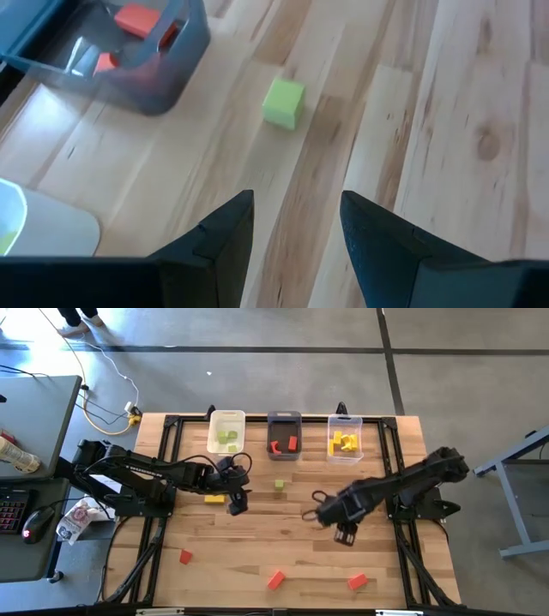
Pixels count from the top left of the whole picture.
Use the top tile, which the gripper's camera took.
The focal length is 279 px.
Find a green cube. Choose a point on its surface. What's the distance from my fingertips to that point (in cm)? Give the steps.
Where the fingertips would meet: pixel (302, 205), depth ≈ 11.0 cm
Green cube: pixel (284, 103), depth ≈ 23.4 cm
Forward = object depth − fingertip depth = 23.4 − 11.0 = 12.4 cm
Right of the fingertips ≈ -0.4 cm
Down from the fingertips ≈ -6.3 cm
Distance = √(forward² + right² + down²) = √(12.4² + (-0.4)² + (-6.3)²) = 13.9 cm
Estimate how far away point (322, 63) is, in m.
0.280
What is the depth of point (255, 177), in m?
0.241
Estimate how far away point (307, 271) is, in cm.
21.1
